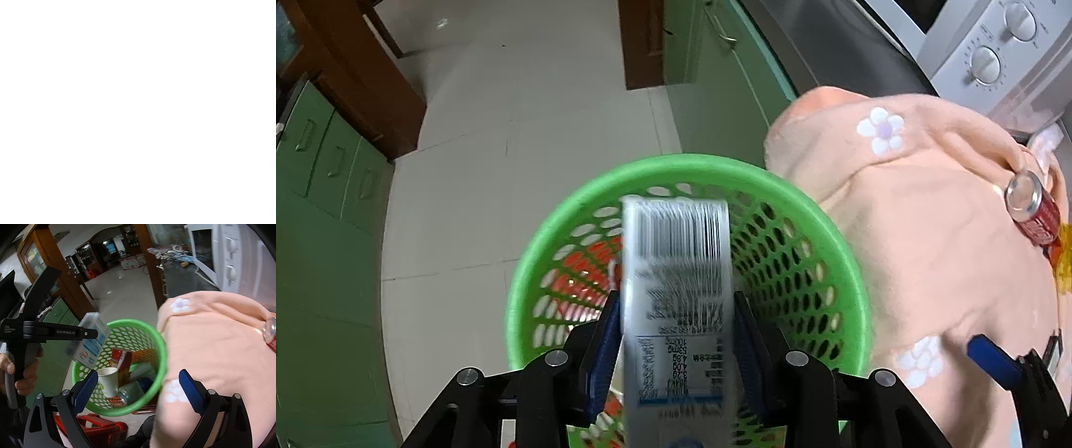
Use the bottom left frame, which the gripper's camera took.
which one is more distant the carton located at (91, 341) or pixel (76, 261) Pixel (76, 261).
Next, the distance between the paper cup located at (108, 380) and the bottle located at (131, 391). Straight line: 7.5 centimeters.
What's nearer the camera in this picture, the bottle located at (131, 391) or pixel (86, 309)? The bottle located at (131, 391) is in front.
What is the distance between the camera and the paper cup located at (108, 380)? Approximately 28.1 centimeters.
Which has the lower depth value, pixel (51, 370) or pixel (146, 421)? Pixel (146, 421), by the look of it.
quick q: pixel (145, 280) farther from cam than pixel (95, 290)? No.
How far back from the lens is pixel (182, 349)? Approximately 16.8 centimeters.
